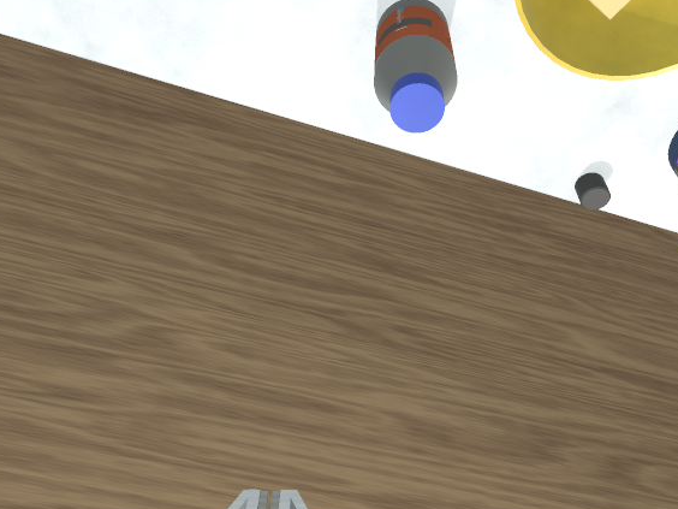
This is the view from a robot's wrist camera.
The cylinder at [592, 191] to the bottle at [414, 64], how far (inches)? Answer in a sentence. The vector from the cylinder at [592, 191] to the bottle at [414, 64] has a length of 8.0in.
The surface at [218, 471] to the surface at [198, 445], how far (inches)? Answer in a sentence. The vector from the surface at [218, 471] to the surface at [198, 445] has a length of 1.3in.
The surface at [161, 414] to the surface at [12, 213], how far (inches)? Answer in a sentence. The vector from the surface at [161, 414] to the surface at [12, 213] has a length of 13.0in.
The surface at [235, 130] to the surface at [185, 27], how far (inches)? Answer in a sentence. The vector from the surface at [235, 130] to the surface at [185, 27] has a length of 23.4in.
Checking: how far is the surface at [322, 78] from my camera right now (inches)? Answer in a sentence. The surface at [322, 78] has a depth from the camera of 17.0in.
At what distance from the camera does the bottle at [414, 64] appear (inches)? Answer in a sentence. The camera sees the bottle at [414, 64] at a depth of 13.1in.
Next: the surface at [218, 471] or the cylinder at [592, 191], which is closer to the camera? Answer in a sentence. In this photo, of the surface at [218, 471] and the cylinder at [592, 191], the one closer to the camera is the cylinder at [592, 191].
